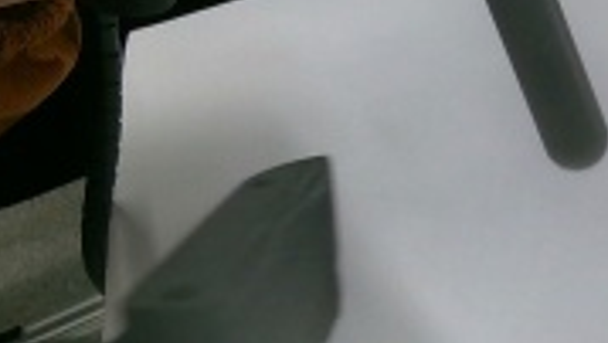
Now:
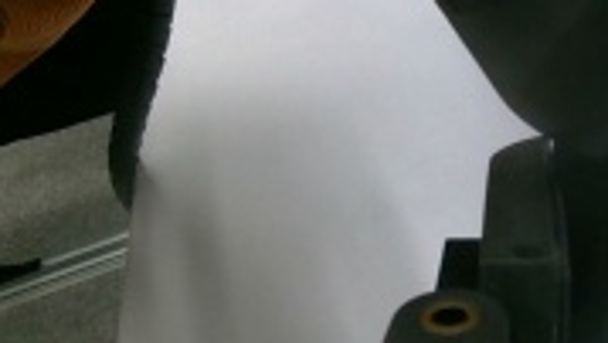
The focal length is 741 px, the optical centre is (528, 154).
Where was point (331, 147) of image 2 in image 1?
[276, 144]
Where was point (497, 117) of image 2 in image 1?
[417, 107]
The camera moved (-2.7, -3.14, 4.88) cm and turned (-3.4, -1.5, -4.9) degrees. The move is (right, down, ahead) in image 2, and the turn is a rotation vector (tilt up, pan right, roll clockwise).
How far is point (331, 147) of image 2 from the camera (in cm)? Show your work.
Match in image 1: (276, 144)
Lens distortion: small
With the camera's turn undone = (276, 144) rotated by (3.4, 1.5, 4.9) degrees = (300, 80)
Parallax in y = 80 - 147 = -67 px
Pixels from centre = 80 - 154 = -74 px
Depth = (focal length × move down - pixels from centre × move ahead) / parallax = (741 × (-3.14) - (-74) × 4.88) / (-67) = (-2326.74 - (-361.12)) / (-67) = -1965.62 / (-67) = 29.3 cm
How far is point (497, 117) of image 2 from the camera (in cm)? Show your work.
Match in image 1: (417, 107)
Lens distortion: small
With the camera's turn undone = (417, 107) rotated by (3.4, 1.5, 4.9) degrees = (442, 54)
Parallax in y = 54 - 117 = -63 px
Pixels from centre = 54 - 154 = -100 px
Depth = (focal length × move down - pixels from centre × move ahead) / parallax = (741 × (-3.14) - (-100) × 4.88) / (-63) = (-2326.74 - (-488)) / (-63) = -1838.74 / (-63) = 29.2 cm
